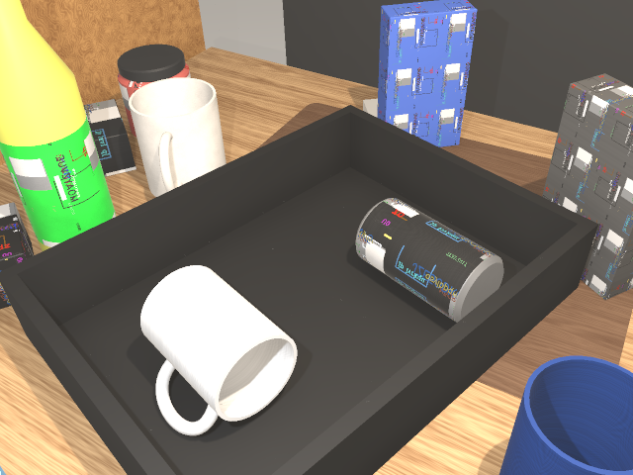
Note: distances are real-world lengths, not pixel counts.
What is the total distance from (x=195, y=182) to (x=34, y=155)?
143 mm

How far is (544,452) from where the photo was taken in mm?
342

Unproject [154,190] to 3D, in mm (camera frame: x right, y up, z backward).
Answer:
(-181, 53, -702)

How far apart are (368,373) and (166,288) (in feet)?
0.572

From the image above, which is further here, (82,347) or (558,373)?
(82,347)

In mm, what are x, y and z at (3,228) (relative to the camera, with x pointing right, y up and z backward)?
(-292, 9, -585)

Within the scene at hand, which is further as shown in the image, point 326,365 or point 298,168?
point 298,168

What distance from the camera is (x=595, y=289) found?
57.1 centimetres

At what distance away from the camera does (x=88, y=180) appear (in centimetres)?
55.8

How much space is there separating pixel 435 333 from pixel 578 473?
213mm

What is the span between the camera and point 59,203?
1.806 feet

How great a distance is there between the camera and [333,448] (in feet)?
1.237

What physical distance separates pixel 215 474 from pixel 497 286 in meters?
0.280

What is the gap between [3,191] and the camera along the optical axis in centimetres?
72.7

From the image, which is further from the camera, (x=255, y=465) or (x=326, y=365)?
(x=326, y=365)

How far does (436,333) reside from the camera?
53.7cm

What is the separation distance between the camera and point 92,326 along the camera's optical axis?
0.556 metres
